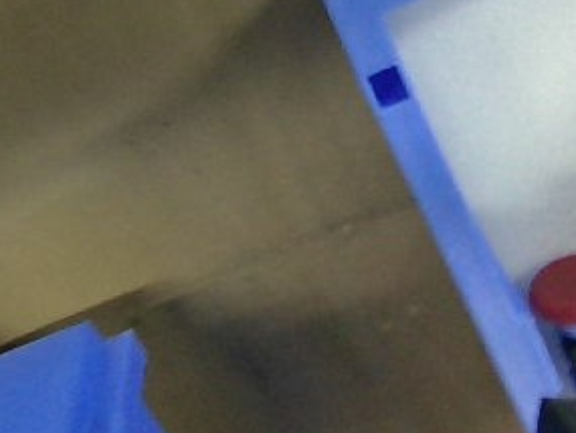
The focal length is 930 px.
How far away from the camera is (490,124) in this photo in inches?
16.15

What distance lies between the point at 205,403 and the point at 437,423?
114mm

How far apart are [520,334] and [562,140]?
12.2 centimetres

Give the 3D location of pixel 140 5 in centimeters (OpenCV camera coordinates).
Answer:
(-6.1, -8.9, 38.4)

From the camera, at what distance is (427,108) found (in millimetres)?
405

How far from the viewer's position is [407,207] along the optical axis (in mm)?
434

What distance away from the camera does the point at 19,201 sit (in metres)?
0.42

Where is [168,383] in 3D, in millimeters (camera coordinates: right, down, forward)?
(-59, 82, 471)

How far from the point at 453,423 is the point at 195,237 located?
0.529 ft

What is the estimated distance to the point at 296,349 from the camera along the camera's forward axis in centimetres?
46.5

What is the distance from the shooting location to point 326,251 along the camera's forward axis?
44.2 centimetres

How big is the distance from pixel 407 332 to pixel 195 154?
135 millimetres

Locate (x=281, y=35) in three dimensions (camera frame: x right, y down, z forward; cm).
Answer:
(-0.2, -7.6, 39.4)

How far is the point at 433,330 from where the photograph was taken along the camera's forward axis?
0.46m

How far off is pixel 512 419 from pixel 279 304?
13.0 centimetres

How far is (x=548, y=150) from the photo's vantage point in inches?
16.44

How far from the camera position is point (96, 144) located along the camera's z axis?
412mm

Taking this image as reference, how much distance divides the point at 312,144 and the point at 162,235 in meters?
0.08
